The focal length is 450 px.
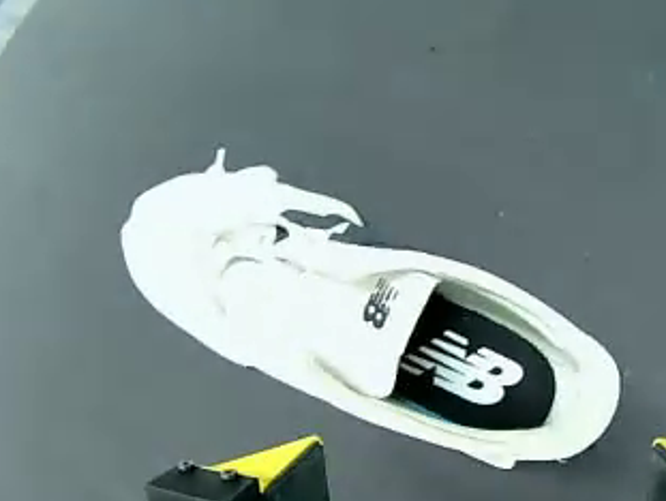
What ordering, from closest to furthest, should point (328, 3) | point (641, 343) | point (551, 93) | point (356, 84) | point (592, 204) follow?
point (641, 343), point (592, 204), point (551, 93), point (356, 84), point (328, 3)

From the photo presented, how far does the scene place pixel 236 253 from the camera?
0.694 ft

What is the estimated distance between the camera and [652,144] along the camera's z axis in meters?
0.25

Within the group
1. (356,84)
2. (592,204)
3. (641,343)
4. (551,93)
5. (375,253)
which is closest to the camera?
(375,253)

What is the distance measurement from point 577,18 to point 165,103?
33.9 cm

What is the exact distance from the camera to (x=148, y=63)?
0.37m

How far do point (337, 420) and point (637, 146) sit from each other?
26.8 centimetres

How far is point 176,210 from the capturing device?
0.784 ft

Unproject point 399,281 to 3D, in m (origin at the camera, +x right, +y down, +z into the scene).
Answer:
(0.025, 0.012, 0.171)

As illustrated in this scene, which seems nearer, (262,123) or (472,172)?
(472,172)

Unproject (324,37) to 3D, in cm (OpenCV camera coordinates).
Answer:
(-1.7, -16.5, 32.8)

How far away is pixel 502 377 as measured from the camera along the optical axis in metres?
0.20

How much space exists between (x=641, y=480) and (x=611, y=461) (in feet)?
0.09

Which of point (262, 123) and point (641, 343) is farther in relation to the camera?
point (262, 123)

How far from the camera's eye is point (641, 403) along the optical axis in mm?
211

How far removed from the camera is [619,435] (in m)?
0.21

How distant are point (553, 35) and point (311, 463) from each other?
0.33m

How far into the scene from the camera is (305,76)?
1.055ft

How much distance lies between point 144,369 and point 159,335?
0.03 meters

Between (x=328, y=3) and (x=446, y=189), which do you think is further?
(x=328, y=3)

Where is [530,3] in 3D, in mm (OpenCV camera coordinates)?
(140, -204, 298)

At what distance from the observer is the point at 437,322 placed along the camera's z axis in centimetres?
21.9

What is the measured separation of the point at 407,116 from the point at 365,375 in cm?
18.8
